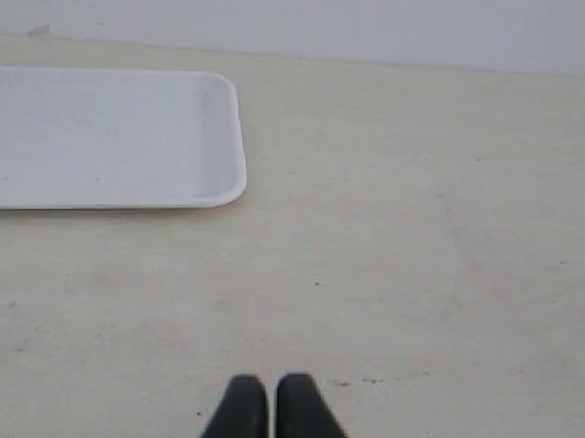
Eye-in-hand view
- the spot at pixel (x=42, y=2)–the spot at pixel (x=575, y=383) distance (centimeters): 54
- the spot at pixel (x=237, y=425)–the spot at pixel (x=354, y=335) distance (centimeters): 28
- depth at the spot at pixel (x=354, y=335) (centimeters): 38
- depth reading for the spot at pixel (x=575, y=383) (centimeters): 36
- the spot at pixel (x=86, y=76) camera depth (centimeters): 60
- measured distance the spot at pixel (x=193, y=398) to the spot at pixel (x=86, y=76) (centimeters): 36
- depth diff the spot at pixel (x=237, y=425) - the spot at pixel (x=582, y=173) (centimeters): -44
